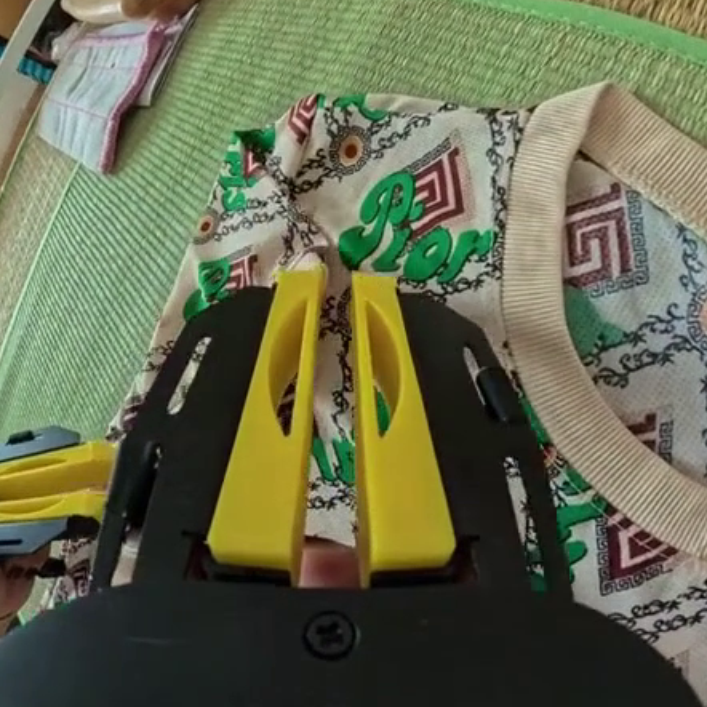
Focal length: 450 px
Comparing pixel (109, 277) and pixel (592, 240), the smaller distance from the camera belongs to pixel (592, 240).
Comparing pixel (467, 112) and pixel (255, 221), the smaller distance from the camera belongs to pixel (467, 112).
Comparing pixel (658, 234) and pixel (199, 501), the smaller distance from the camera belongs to pixel (199, 501).
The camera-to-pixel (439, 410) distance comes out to 3.3 in.
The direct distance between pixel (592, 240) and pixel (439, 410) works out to 3.4 in.
